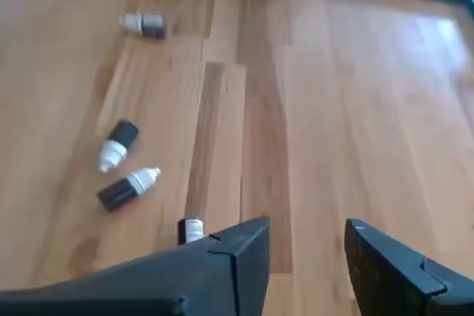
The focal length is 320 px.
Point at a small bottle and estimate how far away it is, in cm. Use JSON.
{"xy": [132, 185], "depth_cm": 24.7}
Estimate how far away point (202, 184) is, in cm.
27.6
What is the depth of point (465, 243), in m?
0.294
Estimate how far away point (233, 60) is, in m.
0.364
